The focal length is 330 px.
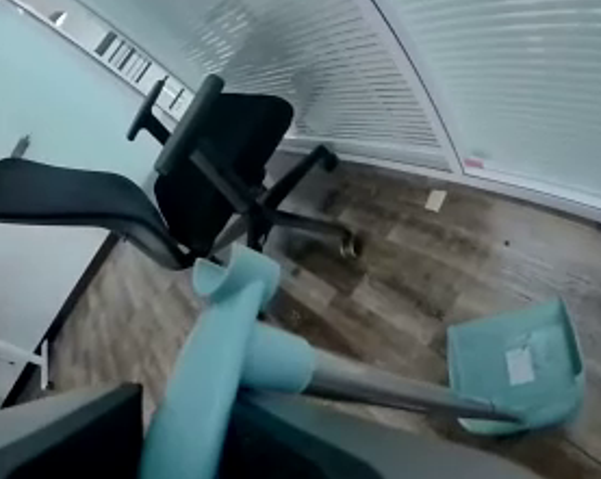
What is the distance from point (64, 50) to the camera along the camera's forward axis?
4.836 feet

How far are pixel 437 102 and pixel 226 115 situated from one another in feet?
1.812

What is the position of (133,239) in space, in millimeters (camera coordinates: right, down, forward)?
(-417, 2, 752)

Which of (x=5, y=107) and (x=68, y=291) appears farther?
(x=68, y=291)

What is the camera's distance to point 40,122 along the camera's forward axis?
59.32 inches

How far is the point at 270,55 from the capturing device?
0.861 m

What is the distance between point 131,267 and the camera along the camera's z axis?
5.842 feet

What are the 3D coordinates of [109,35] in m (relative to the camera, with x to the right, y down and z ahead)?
(-1.245, -1.474, 1.788)

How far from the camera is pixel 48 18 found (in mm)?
1351

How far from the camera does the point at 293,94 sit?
1.009 m

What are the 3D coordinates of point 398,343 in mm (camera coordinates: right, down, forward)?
(236, 241, 789)

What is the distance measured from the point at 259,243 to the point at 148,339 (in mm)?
802

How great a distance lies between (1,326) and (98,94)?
6.084 feet

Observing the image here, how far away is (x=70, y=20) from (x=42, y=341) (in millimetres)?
2363

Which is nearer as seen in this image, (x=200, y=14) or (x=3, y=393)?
(x=200, y=14)

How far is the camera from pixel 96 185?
2.620 ft

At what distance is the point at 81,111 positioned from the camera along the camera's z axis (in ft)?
5.429

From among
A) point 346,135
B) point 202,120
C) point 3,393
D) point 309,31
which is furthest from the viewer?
point 3,393

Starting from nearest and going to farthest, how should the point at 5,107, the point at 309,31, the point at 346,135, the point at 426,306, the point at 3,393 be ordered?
the point at 309,31
the point at 426,306
the point at 346,135
the point at 5,107
the point at 3,393

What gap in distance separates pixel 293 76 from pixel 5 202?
2.767 feet

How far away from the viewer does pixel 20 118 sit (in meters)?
1.421

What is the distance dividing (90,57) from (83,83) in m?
0.180
